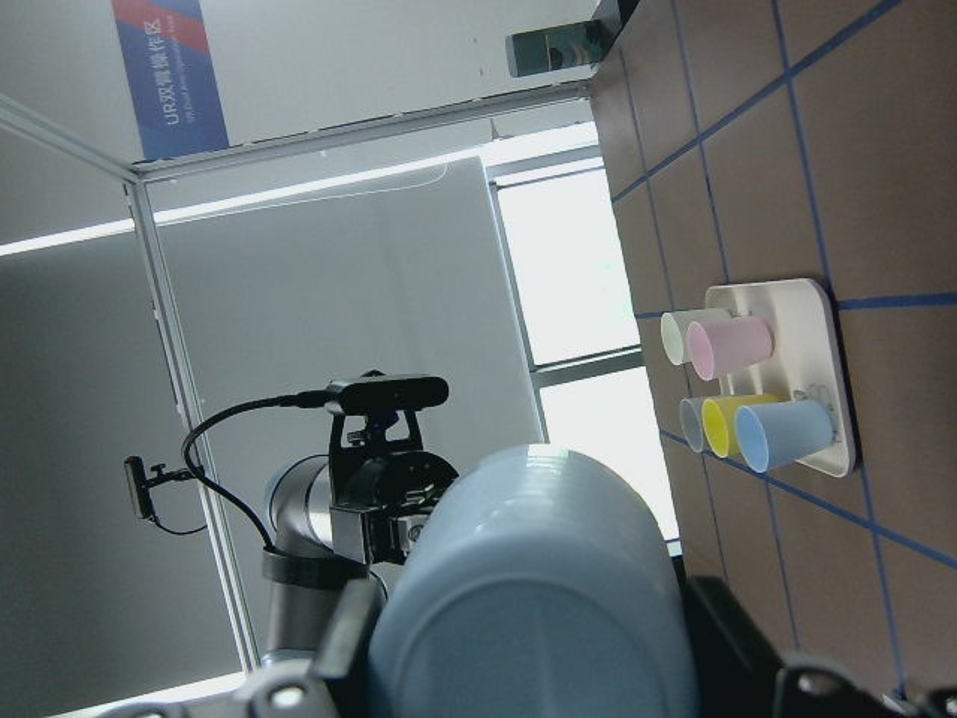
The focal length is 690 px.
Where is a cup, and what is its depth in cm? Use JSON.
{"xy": [782, 433], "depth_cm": 74.4}
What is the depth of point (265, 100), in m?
2.442
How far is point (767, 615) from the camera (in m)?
1.078
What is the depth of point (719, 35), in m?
0.821
